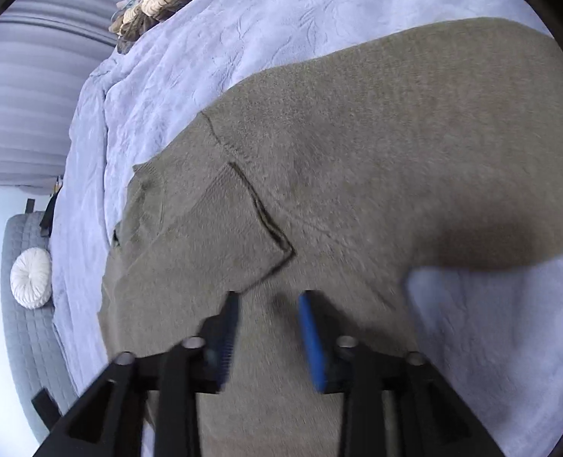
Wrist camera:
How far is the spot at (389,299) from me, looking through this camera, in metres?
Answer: About 0.11 m
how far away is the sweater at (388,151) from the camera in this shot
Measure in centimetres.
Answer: About 11 cm
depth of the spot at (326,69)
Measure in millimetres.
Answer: About 127 mm
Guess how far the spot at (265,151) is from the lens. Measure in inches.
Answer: About 6 in
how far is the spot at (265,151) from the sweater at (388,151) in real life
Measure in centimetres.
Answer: About 8 cm
